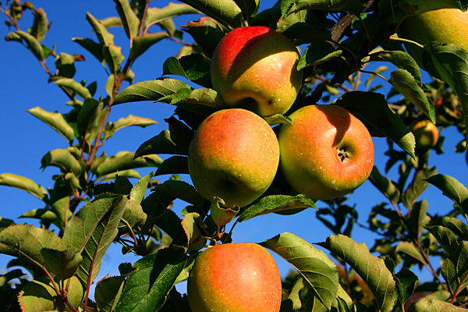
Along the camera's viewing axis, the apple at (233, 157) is 0.477 m out.
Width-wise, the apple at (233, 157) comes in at 0.076 m.
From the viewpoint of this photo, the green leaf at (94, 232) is 0.471 m away.
